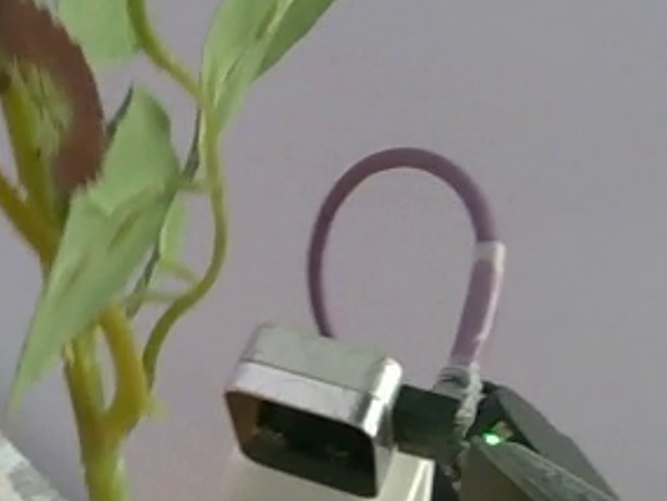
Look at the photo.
- In the actual world, the point at (593, 174) is how far from the point at (506, 160)?
- ~7.0 centimetres
- Determine whether the point at (492, 174) is positioned at a distance of less than 40 centimetres from the camera. True or false?
- False.
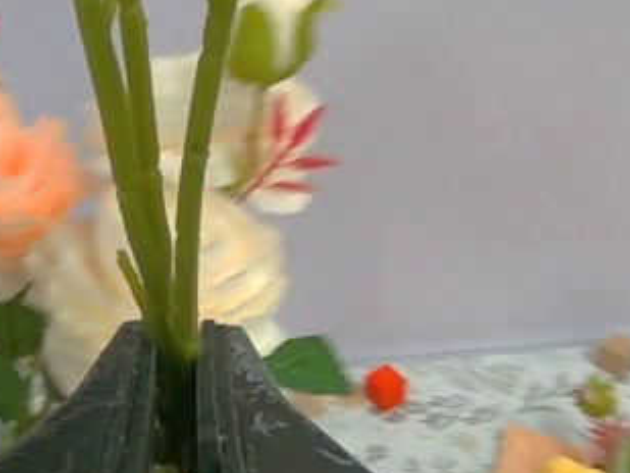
- In the actual world, the point at (117, 443) is how far from the point at (482, 186)?
- ~63.9 centimetres
- Determine whether the point at (518, 404) is positioned at a distance of less than 200 centimetres from the camera. True or false?
- True.
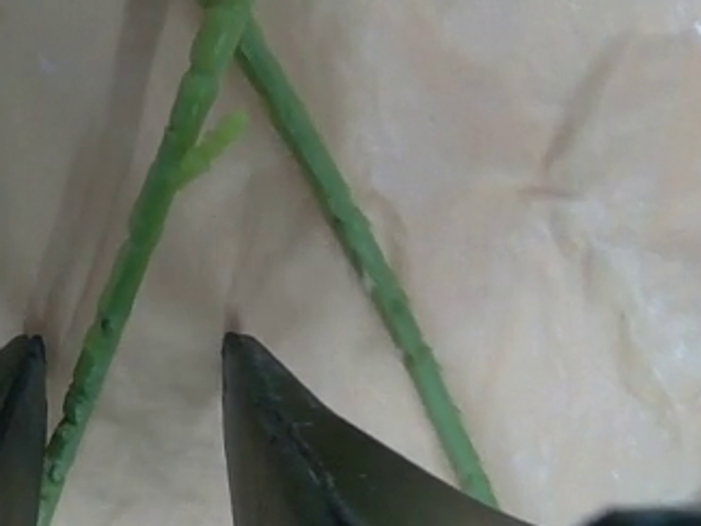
- In the actual world, the point at (313, 386) is how far from the point at (171, 324)?
- ~2.6 centimetres
- Determine whether the point at (72, 328) is positioned at a distance of less than 30 centimetres from the camera. True or false?
- True.
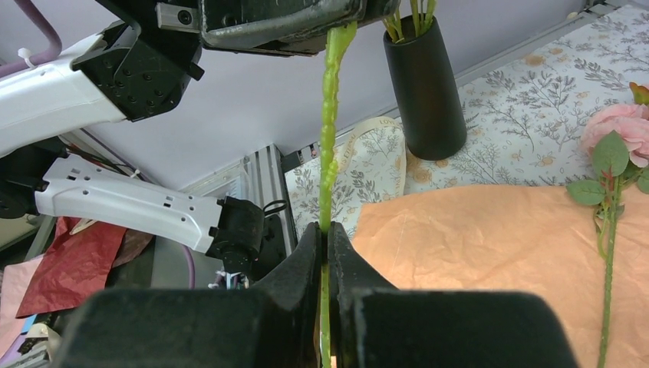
- In the actual world, the point at (172, 62) is how far from the point at (40, 245)?
- ~92.0 centimetres
- Determine whether the point at (172, 62) is positioned at a distance of less than 40 centimetres from the camera. True or false?
- True.
